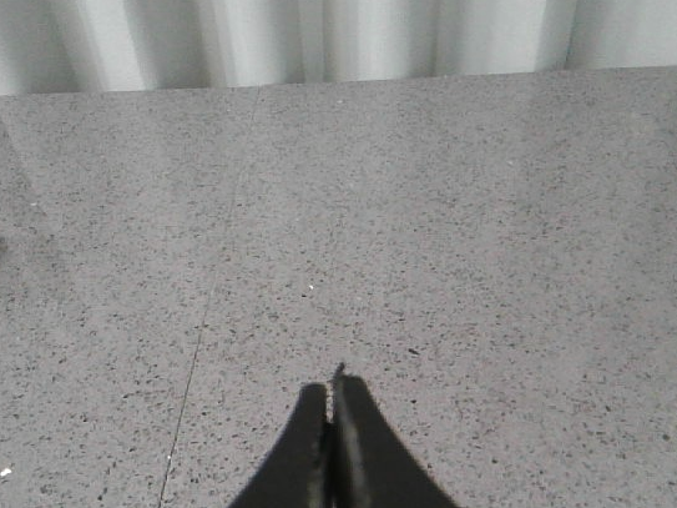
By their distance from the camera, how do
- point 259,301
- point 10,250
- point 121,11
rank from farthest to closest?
point 121,11 > point 10,250 > point 259,301

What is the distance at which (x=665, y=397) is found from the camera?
0.315 m

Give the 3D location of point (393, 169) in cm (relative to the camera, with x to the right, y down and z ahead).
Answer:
(4.4, -6.7, 49.0)

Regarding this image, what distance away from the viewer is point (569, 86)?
59.0 centimetres

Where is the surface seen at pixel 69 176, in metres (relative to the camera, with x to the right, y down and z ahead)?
(-0.219, -0.063, 0.497)

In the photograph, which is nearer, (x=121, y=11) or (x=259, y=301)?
(x=259, y=301)

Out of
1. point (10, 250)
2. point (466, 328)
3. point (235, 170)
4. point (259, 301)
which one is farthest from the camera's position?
point (235, 170)

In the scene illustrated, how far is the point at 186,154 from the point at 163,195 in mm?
62

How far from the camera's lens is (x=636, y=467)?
286 mm

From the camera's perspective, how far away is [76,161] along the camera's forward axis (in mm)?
516

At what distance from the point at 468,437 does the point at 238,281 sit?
0.565 feet

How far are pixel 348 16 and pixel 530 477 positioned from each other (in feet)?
1.516

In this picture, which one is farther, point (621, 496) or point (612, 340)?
point (612, 340)

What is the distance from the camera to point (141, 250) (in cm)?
42.1

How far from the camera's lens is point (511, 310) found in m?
0.365

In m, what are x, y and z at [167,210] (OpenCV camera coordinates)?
(-0.128, -0.033, 0.456)

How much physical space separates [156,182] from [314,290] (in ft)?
0.600

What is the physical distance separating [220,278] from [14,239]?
16.2 cm

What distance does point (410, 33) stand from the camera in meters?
0.603

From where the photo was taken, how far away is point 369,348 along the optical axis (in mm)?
346

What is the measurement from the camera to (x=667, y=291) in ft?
1.225

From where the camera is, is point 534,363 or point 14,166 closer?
point 534,363

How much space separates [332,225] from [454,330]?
4.91 inches
